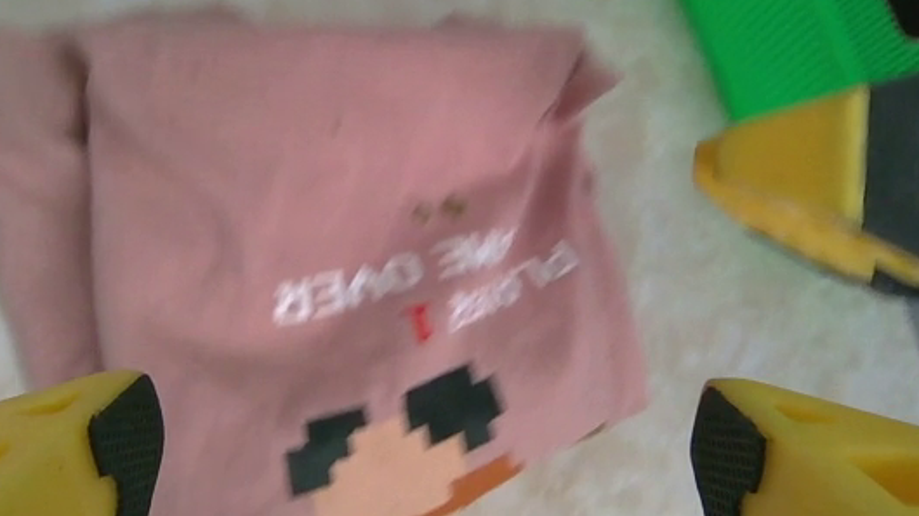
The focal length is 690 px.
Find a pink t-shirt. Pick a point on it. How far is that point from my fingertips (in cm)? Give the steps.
Where the fingertips would meet: pixel (426, 409), depth ≈ 9.4 cm
Pink t-shirt: pixel (330, 242), depth ≈ 24.1 cm
Ahead = object depth - fingertip depth = 24.1 - 9.4 = 14.7 cm
Right of the fingertips ≈ -3.2 cm
Down from the fingertips ≈ -0.5 cm
Distance = sqrt(ahead^2 + right^2 + down^2) = sqrt(14.7^2 + (-3.2)^2 + (-0.5)^2) = 15.1 cm
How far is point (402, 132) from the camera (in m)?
0.27
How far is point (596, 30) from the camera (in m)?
0.44
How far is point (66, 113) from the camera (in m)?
0.23
